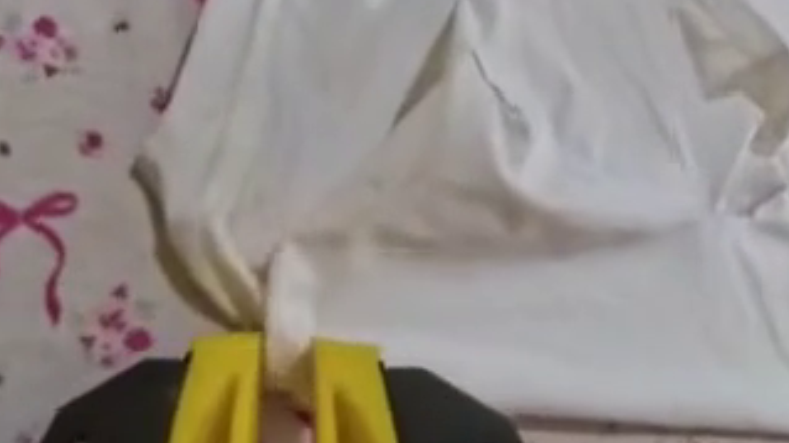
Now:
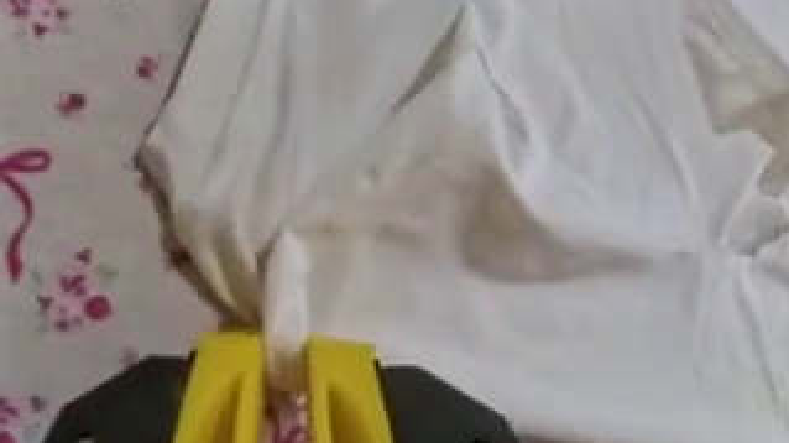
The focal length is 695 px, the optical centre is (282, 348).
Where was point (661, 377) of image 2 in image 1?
[671, 345]
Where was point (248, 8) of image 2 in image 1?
[238, 21]
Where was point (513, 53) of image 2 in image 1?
[509, 44]
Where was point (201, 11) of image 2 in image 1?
[194, 29]
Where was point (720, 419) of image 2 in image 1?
[730, 379]
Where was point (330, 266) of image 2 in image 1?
[334, 273]
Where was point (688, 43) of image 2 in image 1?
[674, 12]
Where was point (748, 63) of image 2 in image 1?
[734, 28]
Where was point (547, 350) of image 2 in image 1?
[562, 332]
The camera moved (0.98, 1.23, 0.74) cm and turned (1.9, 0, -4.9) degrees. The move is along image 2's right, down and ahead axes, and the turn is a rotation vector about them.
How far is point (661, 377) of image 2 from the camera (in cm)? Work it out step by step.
Same point in image 1: (671, 345)
Lens distortion: too large to triangulate
Estimated depth ≈ 32.4 cm
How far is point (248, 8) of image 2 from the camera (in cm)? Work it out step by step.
Same point in image 1: (238, 21)
Lens distortion: too large to triangulate
Estimated depth ≈ 21.1 cm
